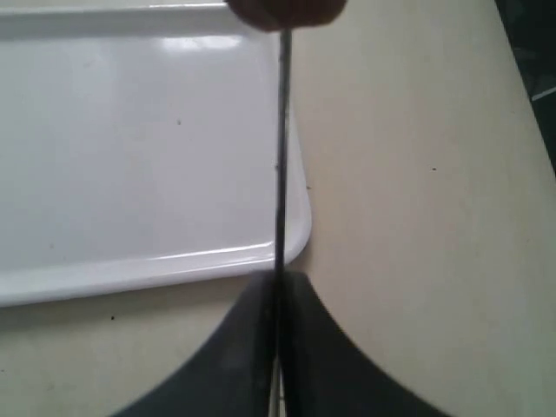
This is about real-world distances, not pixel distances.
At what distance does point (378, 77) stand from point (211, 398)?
0.940 ft

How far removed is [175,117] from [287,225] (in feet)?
0.337

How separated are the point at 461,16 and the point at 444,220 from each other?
17.3 cm

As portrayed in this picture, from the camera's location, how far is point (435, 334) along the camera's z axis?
252 millimetres

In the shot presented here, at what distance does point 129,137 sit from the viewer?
0.273m

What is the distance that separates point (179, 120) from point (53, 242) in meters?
0.105

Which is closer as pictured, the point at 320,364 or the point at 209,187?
the point at 320,364

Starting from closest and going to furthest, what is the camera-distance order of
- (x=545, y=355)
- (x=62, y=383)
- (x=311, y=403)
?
(x=311, y=403) → (x=62, y=383) → (x=545, y=355)

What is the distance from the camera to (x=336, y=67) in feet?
1.022

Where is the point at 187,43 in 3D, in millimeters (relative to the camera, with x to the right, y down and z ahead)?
(-63, -103, 303)

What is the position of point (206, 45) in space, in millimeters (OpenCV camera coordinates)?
(-49, -101, 303)

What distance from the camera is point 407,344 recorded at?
24.8 centimetres

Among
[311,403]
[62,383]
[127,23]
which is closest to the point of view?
[311,403]

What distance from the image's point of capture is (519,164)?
0.299 m

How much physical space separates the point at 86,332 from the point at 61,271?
0.036 meters

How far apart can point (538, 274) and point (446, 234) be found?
0.061m

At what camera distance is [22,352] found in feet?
0.738

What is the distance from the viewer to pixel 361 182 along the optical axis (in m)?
0.281

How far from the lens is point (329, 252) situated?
26.2 centimetres

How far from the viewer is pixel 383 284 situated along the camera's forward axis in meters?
0.258

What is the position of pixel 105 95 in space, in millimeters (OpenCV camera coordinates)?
(-111, -61, 281)

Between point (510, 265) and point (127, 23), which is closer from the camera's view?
point (510, 265)

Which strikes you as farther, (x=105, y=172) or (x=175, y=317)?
(x=105, y=172)
